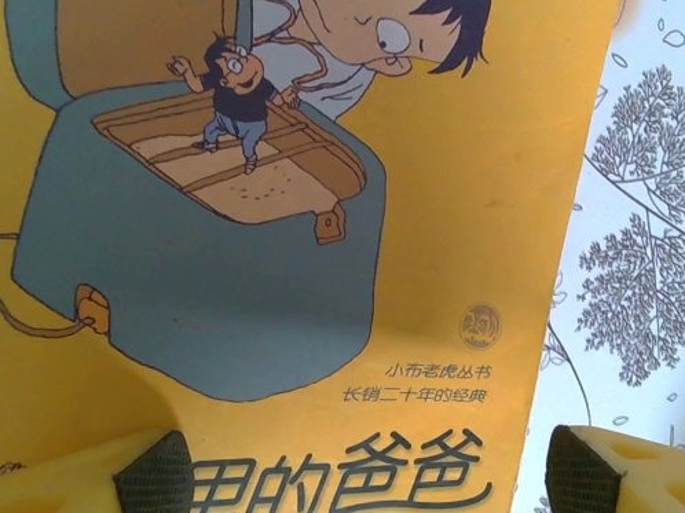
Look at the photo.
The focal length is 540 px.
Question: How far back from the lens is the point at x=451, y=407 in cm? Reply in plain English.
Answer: Depth: 11.3 cm.

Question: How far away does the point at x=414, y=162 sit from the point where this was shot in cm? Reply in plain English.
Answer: 10.5 cm from the camera.

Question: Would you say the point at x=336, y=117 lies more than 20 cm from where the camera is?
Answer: no

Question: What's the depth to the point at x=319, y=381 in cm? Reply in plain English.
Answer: 10.3 cm from the camera.

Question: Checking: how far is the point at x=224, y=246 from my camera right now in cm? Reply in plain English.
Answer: About 9.4 cm from the camera.

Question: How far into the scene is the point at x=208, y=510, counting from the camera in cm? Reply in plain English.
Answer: About 9.8 cm from the camera.

